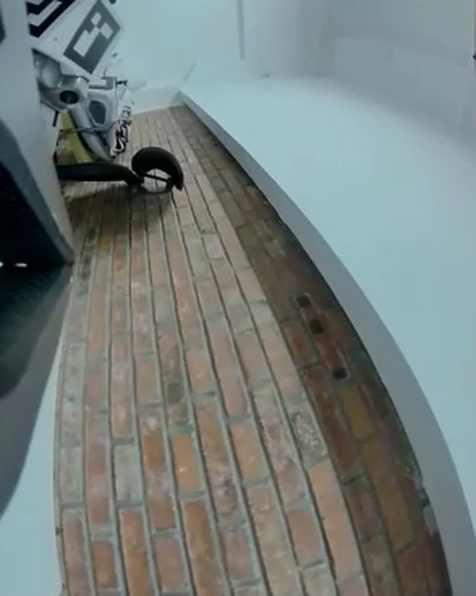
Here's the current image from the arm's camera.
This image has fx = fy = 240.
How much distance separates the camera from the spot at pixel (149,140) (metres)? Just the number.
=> 1.243
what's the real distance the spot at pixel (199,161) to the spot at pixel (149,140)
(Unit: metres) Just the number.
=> 0.507
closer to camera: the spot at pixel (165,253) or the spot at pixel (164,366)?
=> spot at pixel (164,366)
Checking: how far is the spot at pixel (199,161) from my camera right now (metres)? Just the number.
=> 1.041
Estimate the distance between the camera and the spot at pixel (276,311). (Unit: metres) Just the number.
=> 0.584
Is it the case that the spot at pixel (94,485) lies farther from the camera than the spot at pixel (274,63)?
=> No.
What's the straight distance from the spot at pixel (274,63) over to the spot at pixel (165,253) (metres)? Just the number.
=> 2.429
